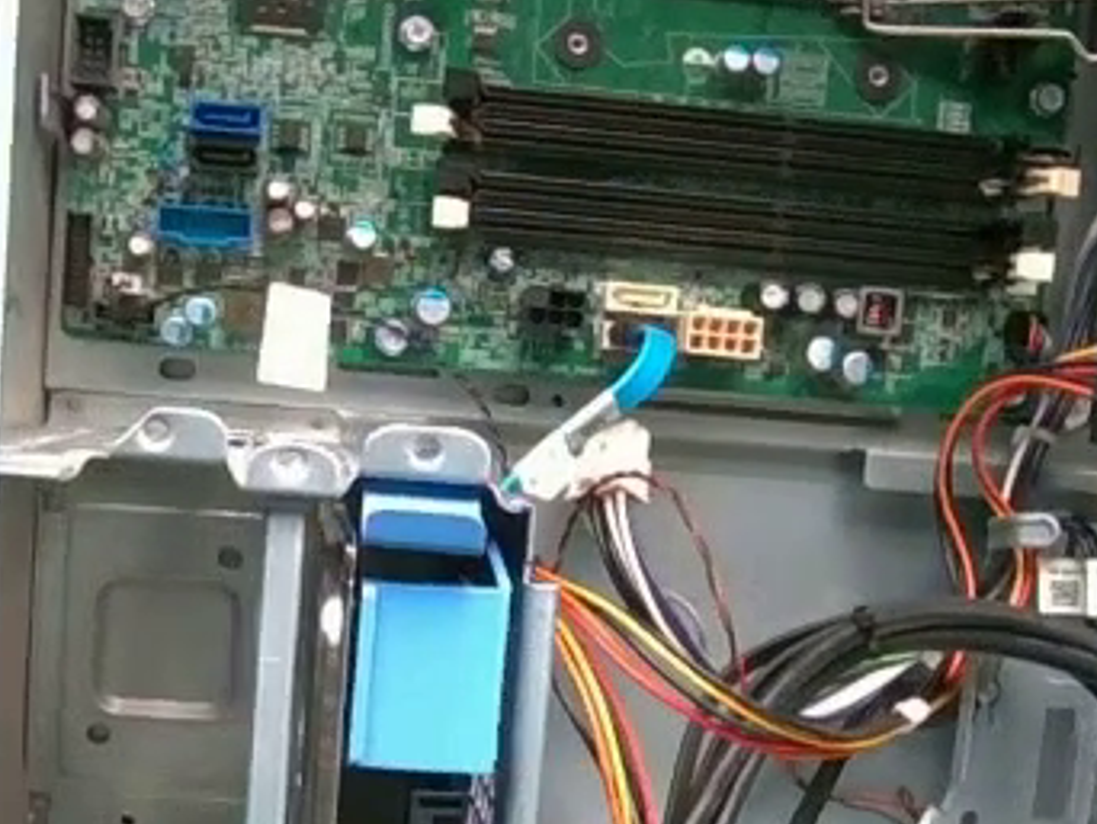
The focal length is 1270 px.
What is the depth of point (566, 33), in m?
0.312
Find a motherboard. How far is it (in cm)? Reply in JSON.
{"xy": [469, 36], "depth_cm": 31.2}
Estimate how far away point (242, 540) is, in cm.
33.7
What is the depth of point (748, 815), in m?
0.350
